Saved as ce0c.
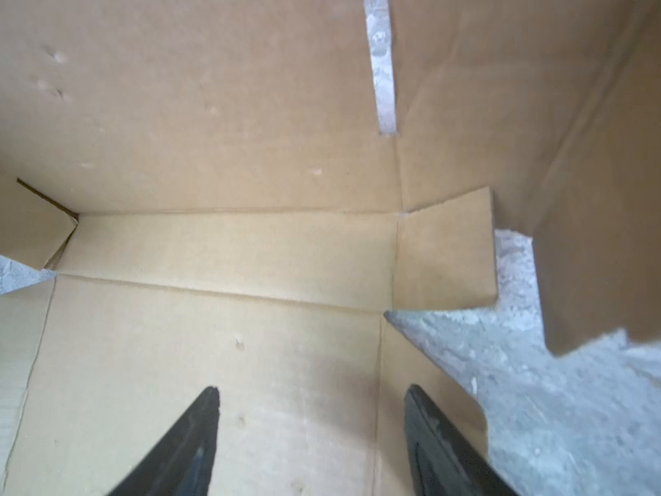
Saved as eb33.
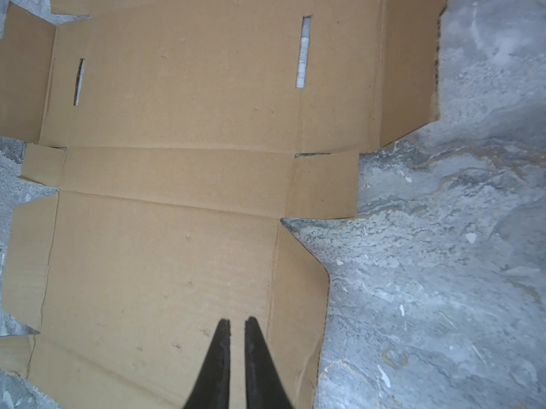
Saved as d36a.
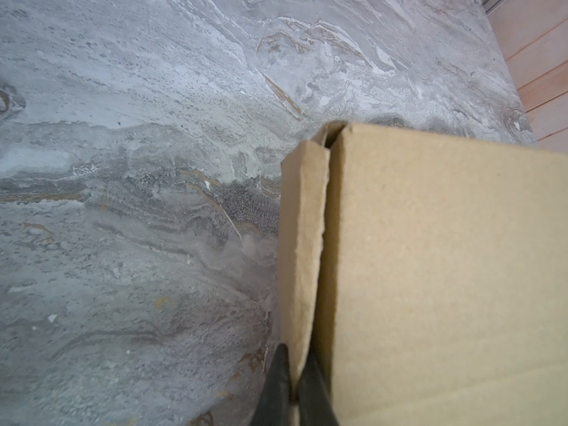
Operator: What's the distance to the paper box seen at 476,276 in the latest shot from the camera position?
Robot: Close to 9.0 cm.
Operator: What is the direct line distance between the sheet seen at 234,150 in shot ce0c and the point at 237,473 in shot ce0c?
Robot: Somewhere around 15.6 cm.
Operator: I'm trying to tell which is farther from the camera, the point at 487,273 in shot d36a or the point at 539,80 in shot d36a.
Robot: The point at 539,80 in shot d36a is more distant.
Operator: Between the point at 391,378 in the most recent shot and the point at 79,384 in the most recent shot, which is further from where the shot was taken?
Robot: The point at 79,384 in the most recent shot is further away.
